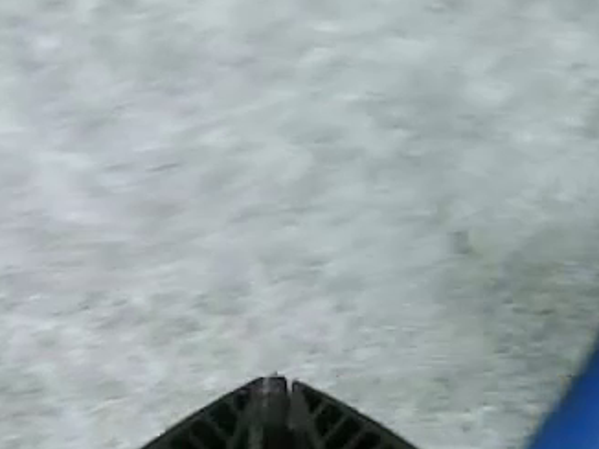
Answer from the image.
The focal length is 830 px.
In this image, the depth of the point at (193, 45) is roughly 6.5 inches.
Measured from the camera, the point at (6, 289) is 7.0 inches away.
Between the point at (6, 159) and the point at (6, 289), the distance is 1.1 inches.
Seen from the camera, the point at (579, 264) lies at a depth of 6.8 inches.
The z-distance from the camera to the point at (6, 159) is 6.8 inches.
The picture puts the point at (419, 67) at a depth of 6.5 inches.
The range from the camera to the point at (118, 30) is 6.5 inches.
